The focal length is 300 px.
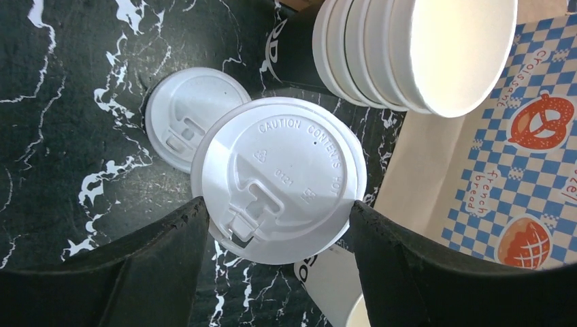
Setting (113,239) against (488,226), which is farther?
(488,226)

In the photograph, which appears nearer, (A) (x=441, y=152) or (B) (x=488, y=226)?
(B) (x=488, y=226)

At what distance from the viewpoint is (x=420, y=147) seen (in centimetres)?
38.4

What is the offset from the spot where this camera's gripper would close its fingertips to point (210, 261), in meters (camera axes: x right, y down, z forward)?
(-0.073, 0.081, 0.157)

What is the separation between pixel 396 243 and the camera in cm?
8.5

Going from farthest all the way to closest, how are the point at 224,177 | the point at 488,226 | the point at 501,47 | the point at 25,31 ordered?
1. the point at 488,226
2. the point at 25,31
3. the point at 501,47
4. the point at 224,177

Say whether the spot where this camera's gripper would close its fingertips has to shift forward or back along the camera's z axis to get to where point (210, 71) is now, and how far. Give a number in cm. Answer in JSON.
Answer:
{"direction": "forward", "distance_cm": 8.9}

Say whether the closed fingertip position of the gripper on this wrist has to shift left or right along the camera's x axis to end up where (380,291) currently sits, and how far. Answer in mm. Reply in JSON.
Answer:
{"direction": "right", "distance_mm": 35}

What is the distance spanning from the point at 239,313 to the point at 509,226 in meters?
0.299

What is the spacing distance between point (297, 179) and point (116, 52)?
182 mm

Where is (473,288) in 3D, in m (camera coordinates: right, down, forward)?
(0.033, 0.021, 0.050)

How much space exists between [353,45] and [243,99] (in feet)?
0.365

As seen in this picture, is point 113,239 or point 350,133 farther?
point 113,239

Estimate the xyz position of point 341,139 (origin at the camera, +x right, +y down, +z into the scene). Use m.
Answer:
(0.028, -0.013, 0.144)

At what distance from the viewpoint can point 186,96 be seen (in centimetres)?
23.0

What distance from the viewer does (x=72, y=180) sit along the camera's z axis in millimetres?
228

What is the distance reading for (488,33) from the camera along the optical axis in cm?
15.8

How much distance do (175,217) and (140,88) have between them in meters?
0.171

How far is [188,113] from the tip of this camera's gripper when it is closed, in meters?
0.124

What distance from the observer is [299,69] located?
0.779ft

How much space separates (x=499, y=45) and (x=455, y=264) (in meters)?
0.162

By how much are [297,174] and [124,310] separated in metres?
0.093

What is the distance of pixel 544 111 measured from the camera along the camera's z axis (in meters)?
0.271

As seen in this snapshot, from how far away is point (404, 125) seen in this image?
0.406 meters

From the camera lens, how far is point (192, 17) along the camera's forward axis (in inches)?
9.59

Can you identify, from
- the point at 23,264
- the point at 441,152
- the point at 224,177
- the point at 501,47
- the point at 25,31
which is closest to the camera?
the point at 224,177

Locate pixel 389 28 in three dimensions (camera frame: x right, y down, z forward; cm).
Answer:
(5.2, -6.7, 14.2)
